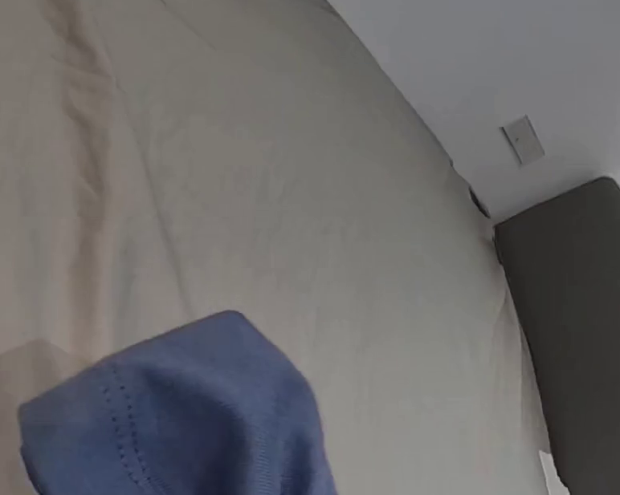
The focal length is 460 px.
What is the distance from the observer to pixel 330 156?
0.53 m

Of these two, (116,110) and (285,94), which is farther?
(285,94)

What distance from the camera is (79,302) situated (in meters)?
0.18

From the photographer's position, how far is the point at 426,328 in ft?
1.74

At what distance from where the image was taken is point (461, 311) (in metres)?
0.71

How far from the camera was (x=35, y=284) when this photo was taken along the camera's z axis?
165mm

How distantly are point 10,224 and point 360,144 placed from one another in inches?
21.46

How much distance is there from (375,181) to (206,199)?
1.228 feet

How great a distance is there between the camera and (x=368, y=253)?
18.85 inches

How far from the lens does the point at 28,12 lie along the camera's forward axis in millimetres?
240

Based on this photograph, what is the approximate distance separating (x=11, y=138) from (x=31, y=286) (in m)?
0.08

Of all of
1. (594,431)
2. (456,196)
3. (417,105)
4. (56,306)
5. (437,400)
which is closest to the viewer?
(56,306)

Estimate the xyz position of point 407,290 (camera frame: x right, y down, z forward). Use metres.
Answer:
(0.115, 0.047, 0.535)

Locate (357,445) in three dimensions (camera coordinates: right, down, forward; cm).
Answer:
(3.7, 13.8, 30.2)

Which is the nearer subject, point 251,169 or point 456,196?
point 251,169

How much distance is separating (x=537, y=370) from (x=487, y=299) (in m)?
0.41

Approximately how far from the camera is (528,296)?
4.473 feet

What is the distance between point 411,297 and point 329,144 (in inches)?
8.00

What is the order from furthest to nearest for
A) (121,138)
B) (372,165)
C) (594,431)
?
1. (594,431)
2. (372,165)
3. (121,138)

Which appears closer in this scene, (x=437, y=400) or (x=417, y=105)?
(x=437, y=400)

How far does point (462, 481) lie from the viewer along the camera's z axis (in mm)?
444

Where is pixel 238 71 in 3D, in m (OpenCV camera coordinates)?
(-0.065, -0.180, 0.443)

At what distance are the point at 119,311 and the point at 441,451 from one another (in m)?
0.36
